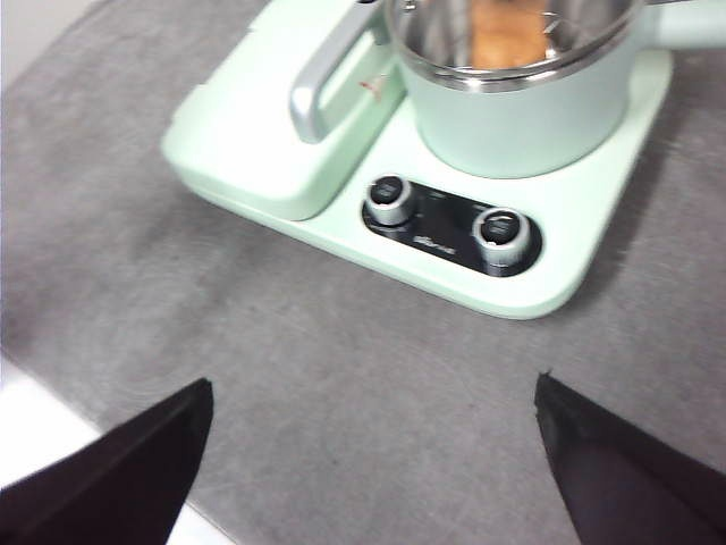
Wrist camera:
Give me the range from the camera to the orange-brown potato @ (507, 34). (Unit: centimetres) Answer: About 31.9 cm
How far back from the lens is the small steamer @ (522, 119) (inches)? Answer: About 12.5 in
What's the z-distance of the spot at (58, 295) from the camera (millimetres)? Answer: About 512 mm
